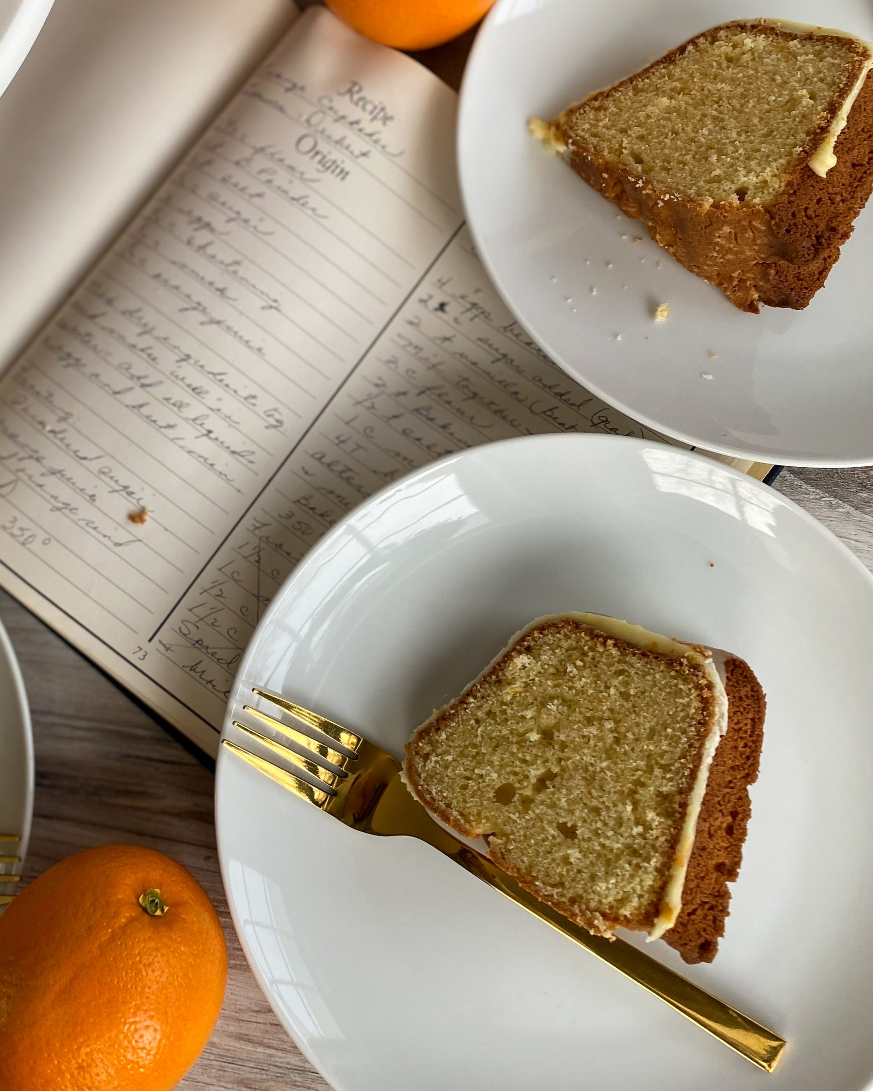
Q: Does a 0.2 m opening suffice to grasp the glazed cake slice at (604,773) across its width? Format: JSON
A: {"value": true}
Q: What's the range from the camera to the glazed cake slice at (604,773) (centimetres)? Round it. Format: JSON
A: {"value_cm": 33}
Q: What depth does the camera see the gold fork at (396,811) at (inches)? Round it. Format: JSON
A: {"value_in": 14}
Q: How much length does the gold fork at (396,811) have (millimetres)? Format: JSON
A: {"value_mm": 181}
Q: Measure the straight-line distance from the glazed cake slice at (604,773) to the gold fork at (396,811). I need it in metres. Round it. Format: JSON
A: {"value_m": 0.06}
